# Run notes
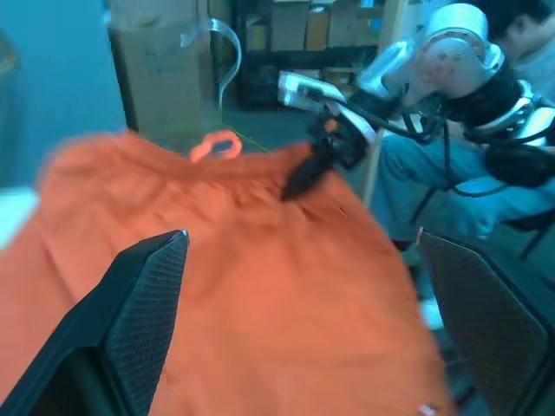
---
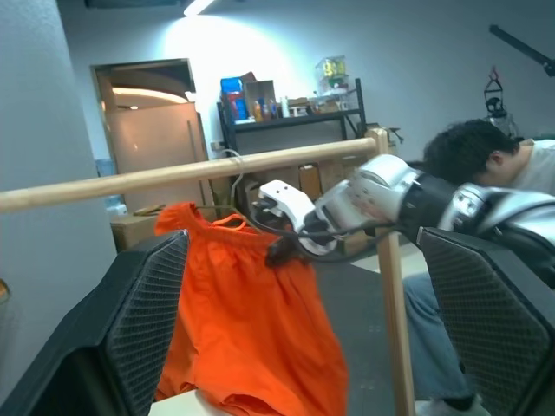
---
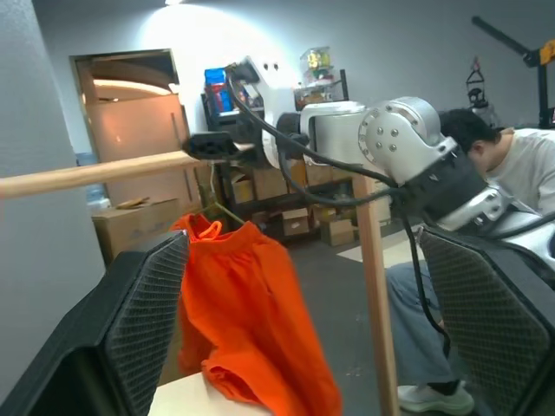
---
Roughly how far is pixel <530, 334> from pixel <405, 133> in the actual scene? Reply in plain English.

Between pixel <530, 334> and pixel <405, 133>, the distance is 21.7 centimeters.

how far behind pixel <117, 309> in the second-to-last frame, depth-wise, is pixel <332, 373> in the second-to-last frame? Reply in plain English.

Relative to the camera, pixel <332, 373> in the second-to-last frame is deeper than pixel <117, 309> in the second-to-last frame by 35.7 centimeters.

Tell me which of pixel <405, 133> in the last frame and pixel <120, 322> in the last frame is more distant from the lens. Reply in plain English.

Seen from the camera, of pixel <405, 133> in the last frame and pixel <120, 322> in the last frame the further one is pixel <405, 133> in the last frame.

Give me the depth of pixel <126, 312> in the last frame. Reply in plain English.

From where the picture was taken, pixel <126, 312> in the last frame is about 6.4 centimeters away.

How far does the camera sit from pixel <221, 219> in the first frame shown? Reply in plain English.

Judging by eye, pixel <221, 219> in the first frame shown is 37.5 centimeters from the camera.

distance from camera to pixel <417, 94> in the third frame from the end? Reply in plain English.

From the lens, pixel <417, 94> in the third frame from the end is about 35.2 centimeters away.

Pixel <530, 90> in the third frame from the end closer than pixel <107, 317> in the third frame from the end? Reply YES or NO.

NO

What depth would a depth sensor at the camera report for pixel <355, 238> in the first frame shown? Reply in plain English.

The camera is separated from pixel <355, 238> in the first frame shown by 38.6 centimeters.

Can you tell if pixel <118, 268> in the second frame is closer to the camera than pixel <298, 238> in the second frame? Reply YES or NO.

YES

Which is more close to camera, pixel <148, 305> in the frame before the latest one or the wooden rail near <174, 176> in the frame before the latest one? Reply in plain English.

Between pixel <148, 305> in the frame before the latest one and the wooden rail near <174, 176> in the frame before the latest one, the lens is nearest to pixel <148, 305> in the frame before the latest one.

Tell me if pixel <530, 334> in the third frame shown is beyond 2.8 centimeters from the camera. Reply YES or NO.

YES

